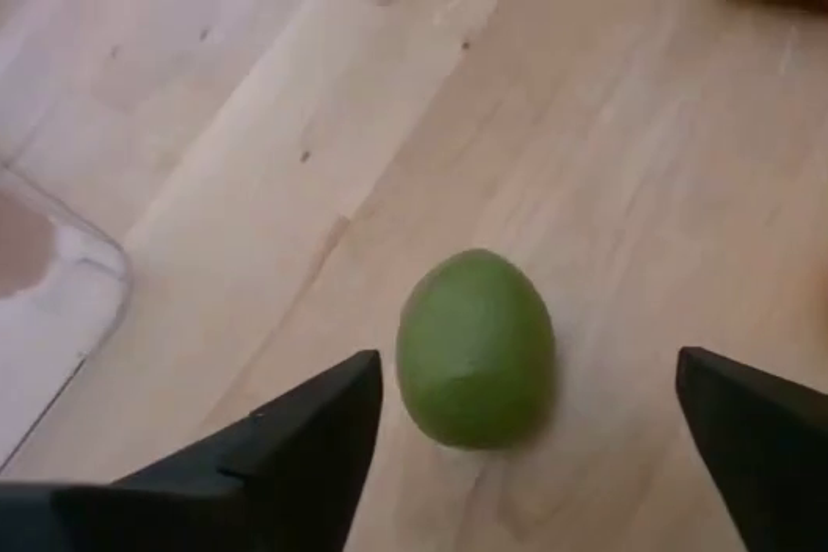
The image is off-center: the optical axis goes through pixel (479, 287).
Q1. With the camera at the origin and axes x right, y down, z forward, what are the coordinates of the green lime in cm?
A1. (0.0, 1.4, 13.8)

